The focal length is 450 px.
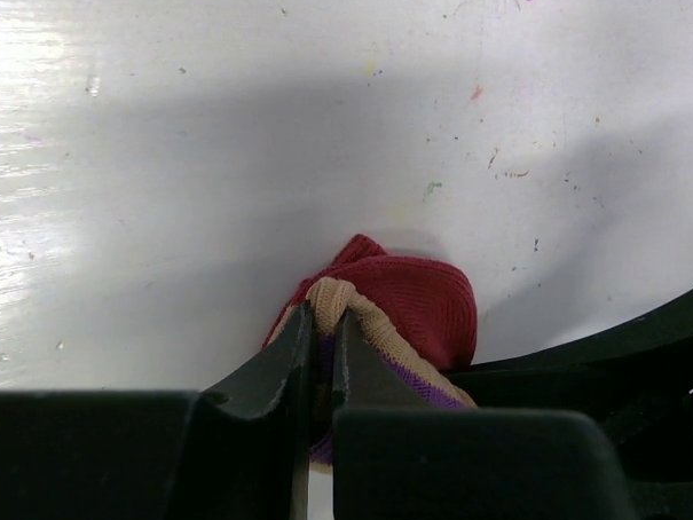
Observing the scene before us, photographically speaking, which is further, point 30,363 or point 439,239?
point 439,239

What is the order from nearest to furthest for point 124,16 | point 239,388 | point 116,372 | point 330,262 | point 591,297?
point 239,388, point 124,16, point 116,372, point 330,262, point 591,297

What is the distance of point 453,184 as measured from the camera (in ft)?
0.591

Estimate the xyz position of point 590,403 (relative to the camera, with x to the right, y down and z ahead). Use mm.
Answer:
(86, 51, 156)

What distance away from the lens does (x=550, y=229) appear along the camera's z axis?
0.696ft

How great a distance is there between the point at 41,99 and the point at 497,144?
157mm

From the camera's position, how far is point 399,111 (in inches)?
6.31

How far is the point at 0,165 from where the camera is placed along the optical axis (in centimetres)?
11.6

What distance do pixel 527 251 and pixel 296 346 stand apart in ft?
0.472

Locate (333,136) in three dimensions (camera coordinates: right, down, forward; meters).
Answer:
(-0.004, -0.042, 0.152)

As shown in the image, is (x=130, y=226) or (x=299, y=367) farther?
(x=130, y=226)

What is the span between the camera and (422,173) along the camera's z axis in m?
0.172

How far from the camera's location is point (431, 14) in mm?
155

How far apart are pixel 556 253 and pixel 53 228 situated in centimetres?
20.8

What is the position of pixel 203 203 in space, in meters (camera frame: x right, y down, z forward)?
(-0.045, -0.018, 0.140)

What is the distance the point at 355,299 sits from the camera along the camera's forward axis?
147mm

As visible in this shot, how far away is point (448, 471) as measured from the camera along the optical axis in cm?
3.1

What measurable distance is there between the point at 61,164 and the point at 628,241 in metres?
0.262

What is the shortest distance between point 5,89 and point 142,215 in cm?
4.4

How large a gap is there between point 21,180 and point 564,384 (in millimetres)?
179

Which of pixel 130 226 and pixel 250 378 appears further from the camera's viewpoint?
pixel 130 226

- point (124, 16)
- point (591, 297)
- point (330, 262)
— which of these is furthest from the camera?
point (591, 297)

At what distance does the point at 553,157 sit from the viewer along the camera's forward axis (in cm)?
20.0
